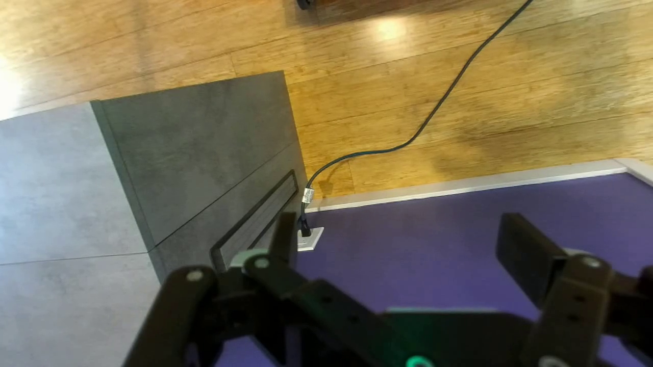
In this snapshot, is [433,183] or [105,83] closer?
[433,183]

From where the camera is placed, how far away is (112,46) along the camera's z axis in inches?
41.69

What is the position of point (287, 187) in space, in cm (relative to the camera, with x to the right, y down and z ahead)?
(-10.2, 0.5, 92.8)

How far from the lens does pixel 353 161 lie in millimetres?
1035

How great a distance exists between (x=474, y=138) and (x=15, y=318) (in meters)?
0.97

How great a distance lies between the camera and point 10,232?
50.0cm

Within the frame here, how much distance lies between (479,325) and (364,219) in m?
0.86

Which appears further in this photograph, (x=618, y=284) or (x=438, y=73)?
(x=438, y=73)

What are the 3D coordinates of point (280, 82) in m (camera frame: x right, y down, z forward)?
(-0.124, -0.262, 0.956)

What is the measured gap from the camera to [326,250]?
2.804 ft

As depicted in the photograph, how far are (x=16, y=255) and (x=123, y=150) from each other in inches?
9.47

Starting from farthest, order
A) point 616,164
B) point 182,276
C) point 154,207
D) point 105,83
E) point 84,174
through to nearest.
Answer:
point 105,83, point 616,164, point 154,207, point 84,174, point 182,276

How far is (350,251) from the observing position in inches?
32.49

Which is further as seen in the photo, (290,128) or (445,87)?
(290,128)

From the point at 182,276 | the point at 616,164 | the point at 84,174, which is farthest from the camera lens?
the point at 616,164

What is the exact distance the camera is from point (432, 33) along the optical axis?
0.87 metres

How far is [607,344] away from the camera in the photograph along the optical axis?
0.47m

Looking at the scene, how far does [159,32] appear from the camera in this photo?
1.01m

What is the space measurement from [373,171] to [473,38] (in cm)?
40.4

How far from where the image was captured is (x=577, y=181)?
854 mm

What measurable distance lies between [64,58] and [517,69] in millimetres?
1243

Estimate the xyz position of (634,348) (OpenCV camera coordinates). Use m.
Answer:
(0.092, 0.049, 0.113)

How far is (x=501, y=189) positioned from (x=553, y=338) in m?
0.91
